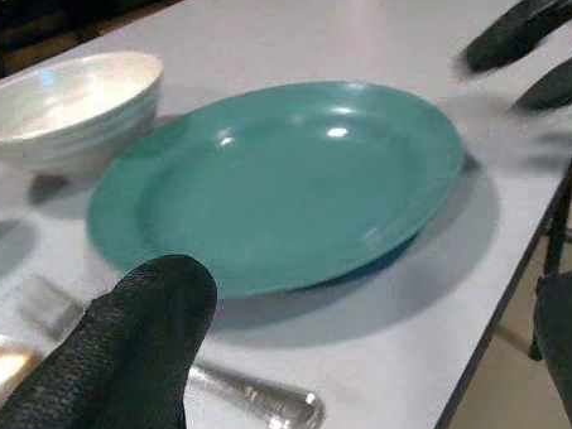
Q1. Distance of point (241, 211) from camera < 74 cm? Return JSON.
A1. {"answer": true}

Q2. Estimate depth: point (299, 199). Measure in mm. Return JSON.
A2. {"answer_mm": 321}

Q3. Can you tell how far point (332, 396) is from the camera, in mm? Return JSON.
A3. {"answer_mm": 213}

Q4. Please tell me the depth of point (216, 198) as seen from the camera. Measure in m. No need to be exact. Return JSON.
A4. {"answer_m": 0.34}

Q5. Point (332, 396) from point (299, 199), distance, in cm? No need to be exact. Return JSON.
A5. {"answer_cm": 14}

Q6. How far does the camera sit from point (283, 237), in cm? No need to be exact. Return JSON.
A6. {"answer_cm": 30}

